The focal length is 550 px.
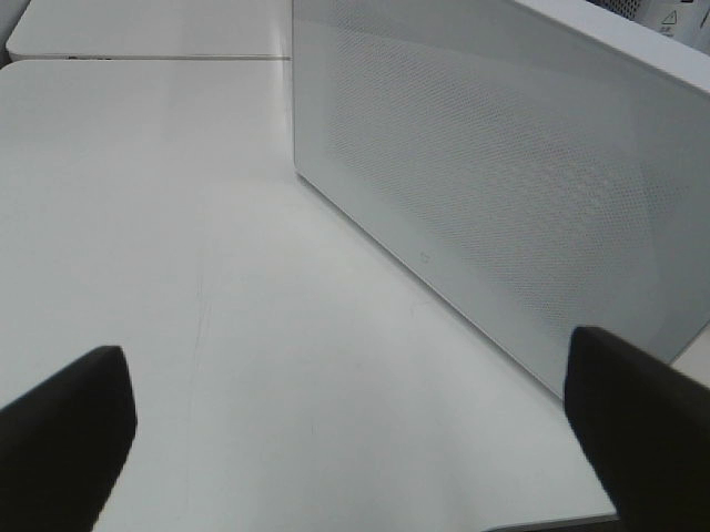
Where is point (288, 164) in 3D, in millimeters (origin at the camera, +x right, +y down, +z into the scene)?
(-67, -81, 569)

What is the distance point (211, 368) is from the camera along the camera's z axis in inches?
16.04

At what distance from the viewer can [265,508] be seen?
0.34m

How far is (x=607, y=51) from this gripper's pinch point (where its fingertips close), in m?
0.22

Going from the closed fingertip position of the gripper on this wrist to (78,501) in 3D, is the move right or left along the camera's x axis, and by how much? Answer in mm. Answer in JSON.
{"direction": "left", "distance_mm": 49}

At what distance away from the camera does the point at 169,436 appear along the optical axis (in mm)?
372

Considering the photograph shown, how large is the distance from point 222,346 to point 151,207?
0.17m

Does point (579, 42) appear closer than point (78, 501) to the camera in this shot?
No

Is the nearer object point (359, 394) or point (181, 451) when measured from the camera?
point (181, 451)

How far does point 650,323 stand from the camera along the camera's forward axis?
0.31 meters

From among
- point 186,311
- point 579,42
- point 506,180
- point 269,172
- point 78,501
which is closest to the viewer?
point 78,501

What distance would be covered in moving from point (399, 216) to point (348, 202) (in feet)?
0.23

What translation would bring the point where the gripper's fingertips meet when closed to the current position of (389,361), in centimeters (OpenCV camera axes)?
(2.8, 6.0, 29.7)

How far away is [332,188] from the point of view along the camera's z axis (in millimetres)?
512

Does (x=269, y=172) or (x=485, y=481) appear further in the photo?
(x=269, y=172)

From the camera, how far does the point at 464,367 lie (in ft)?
1.37

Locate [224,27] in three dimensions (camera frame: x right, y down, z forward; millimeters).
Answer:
(-176, -295, 758)

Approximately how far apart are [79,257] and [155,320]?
10.1 centimetres

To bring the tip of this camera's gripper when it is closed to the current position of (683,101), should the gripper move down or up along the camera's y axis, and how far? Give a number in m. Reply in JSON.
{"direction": "up", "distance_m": 0.094}

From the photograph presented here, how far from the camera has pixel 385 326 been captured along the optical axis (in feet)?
1.44

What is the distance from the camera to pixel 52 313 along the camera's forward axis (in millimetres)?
434

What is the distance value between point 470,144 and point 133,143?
1.262ft

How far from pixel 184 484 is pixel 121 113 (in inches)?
16.74

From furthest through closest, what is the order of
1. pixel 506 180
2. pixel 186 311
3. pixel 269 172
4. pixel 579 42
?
1. pixel 269 172
2. pixel 186 311
3. pixel 506 180
4. pixel 579 42

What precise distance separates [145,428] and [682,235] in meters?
0.34

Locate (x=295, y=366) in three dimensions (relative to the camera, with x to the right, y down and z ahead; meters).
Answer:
(-0.043, 0.094, 0.412)

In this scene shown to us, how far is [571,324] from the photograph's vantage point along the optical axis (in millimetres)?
356
